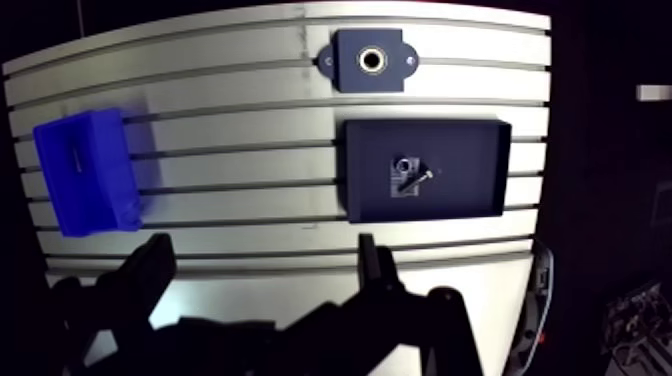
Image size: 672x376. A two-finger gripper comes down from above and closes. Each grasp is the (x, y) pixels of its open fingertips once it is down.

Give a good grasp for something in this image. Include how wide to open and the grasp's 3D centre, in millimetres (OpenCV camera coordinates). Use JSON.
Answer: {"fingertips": [[80, 103], [83, 126]], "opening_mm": 29, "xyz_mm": [-307, -102, 391]}

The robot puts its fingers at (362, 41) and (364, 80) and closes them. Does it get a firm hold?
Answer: No

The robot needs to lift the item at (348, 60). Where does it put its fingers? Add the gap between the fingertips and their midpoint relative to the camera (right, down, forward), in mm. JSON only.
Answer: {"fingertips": [[367, 23], [369, 98]], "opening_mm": 90, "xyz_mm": [43, -161, 428]}

